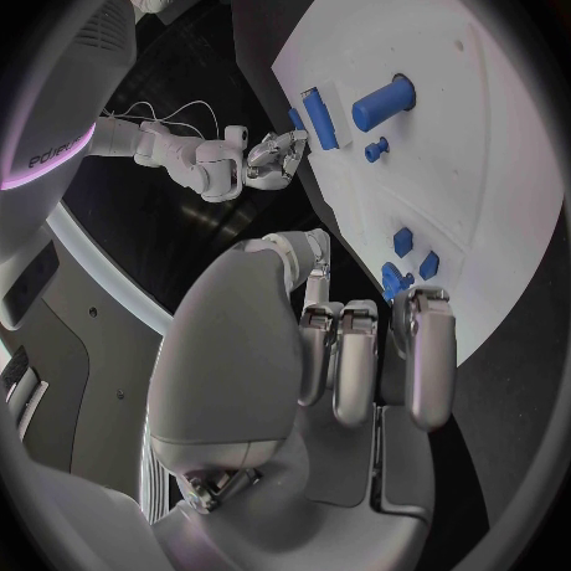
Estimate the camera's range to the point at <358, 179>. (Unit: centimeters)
19.4 cm.
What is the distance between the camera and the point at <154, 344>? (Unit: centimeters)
123.0 cm.
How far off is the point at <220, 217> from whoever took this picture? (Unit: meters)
1.024 m.
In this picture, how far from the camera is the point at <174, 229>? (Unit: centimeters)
99.7 cm.
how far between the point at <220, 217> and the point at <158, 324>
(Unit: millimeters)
1064 mm.
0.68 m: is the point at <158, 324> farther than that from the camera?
Yes.
